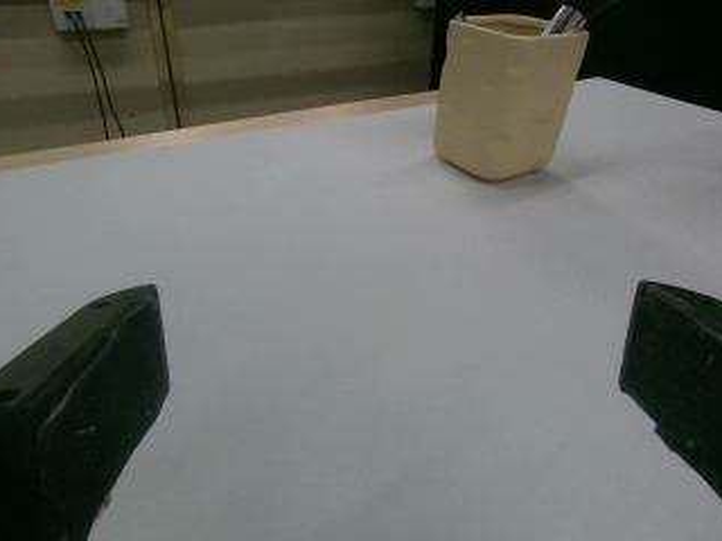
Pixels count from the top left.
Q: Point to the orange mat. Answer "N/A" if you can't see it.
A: N/A
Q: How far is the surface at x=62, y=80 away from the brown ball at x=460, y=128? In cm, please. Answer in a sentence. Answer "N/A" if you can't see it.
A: N/A
Q: How much is the distance from the cup at x=508, y=95 to the surface at x=571, y=463? In cm, please. Tell me briefly. Answer "N/A" if you can't see it.
A: Close to 25.4 centimeters.
